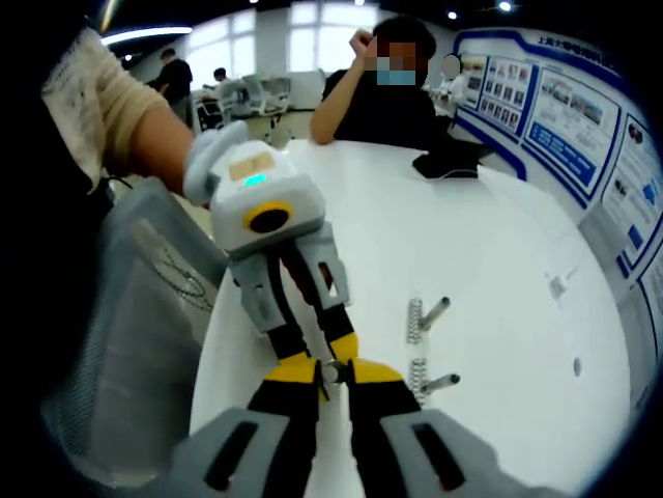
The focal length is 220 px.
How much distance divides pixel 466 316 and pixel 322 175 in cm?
37.6

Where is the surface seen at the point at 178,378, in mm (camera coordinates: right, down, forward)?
(-203, 158, 197)

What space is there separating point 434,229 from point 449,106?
2.235m

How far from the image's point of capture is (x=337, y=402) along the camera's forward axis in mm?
176

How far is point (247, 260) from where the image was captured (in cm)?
15.1

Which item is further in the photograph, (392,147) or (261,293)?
(392,147)

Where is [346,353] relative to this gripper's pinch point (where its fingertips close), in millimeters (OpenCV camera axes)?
(4, 7, 19)

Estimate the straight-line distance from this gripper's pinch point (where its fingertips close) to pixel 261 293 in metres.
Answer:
0.070

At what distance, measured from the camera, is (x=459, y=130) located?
2900mm

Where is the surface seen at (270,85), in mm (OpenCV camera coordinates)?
(-1255, -3353, 3178)

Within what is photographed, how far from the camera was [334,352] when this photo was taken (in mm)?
146

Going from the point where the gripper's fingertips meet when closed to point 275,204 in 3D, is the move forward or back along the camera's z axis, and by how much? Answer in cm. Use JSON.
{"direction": "back", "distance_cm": 1.9}

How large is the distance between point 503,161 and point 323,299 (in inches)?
122.93

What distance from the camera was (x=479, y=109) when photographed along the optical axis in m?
2.222

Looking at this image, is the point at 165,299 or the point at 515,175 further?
the point at 515,175

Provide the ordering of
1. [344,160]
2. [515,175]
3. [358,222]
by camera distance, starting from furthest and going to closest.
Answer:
[515,175] → [344,160] → [358,222]

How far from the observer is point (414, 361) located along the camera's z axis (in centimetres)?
20.5

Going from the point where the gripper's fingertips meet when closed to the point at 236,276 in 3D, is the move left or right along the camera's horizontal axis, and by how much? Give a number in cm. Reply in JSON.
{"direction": "left", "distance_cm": 7.6}

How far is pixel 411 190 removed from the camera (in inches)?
16.80

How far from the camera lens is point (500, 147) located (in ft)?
6.512

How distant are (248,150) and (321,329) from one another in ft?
0.427

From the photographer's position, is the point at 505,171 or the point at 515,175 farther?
the point at 505,171

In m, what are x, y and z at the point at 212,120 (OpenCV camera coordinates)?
(-2.155, -2.399, 2.864)

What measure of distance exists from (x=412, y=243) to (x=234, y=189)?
0.282 m

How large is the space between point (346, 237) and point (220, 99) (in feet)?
13.409

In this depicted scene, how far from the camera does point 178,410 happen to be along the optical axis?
0.168m

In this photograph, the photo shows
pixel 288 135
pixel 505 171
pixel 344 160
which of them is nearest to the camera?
pixel 344 160
